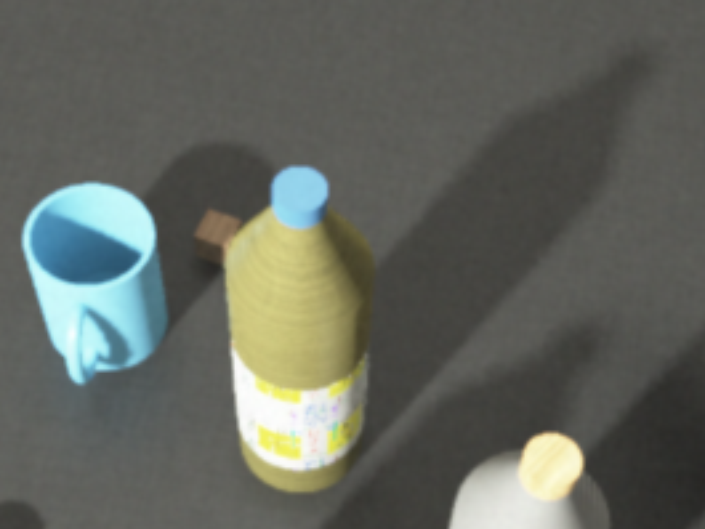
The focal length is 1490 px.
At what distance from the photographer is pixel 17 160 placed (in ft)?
4.00

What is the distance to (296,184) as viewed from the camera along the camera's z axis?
0.84 metres

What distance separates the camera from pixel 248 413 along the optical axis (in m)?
1.00

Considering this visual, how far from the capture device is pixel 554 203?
3.991 feet

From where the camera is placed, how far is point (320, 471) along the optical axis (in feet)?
3.44

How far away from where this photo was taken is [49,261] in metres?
1.11

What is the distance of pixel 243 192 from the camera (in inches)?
47.69
